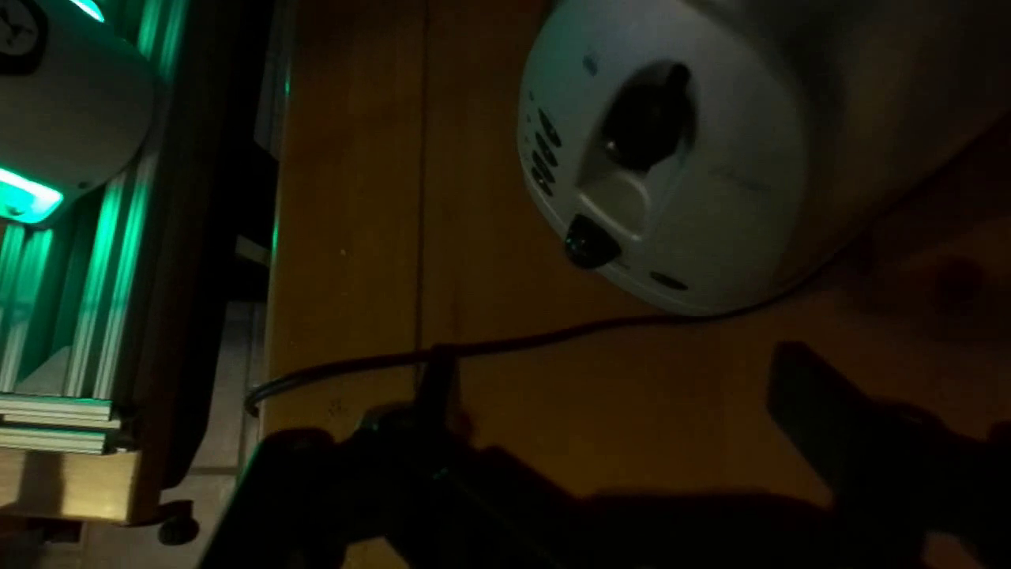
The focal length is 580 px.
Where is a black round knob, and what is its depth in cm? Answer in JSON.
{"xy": [591, 246], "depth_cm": 23.6}
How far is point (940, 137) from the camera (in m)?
0.15
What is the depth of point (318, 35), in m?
0.34
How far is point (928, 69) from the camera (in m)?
0.14
